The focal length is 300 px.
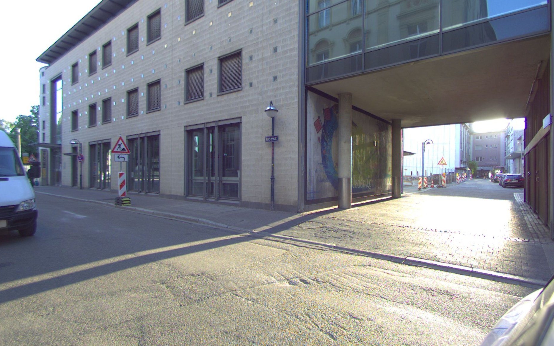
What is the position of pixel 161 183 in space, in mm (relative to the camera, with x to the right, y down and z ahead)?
(-5933, 536, 15168)

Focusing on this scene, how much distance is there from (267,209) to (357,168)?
5.23m

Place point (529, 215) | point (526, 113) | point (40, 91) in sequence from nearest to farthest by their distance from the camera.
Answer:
point (529, 215) → point (526, 113) → point (40, 91)

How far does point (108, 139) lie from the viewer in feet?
63.4

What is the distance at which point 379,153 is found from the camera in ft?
51.7

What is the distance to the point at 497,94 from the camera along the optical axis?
11.6 metres

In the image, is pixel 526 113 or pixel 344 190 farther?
pixel 526 113

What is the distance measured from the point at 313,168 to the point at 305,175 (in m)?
0.57

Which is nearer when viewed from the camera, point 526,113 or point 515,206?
point 515,206

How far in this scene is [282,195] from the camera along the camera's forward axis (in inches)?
407

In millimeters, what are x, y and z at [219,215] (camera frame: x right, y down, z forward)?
(-1859, 1310, 9509)

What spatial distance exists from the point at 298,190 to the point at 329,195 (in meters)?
1.96

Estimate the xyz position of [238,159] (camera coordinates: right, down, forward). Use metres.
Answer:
(-1.59, -0.52, 12.11)

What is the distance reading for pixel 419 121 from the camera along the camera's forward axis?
58.1ft

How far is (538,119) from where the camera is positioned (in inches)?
447

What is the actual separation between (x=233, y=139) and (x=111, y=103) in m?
9.31

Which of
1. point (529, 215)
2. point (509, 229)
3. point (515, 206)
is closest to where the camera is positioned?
point (509, 229)

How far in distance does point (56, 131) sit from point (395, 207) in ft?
98.7

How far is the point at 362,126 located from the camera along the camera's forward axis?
13956 mm

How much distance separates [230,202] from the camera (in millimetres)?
11964

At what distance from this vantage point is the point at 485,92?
1131 centimetres

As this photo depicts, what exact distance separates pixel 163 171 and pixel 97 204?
3.30 m

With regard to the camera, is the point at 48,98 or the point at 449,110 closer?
the point at 449,110
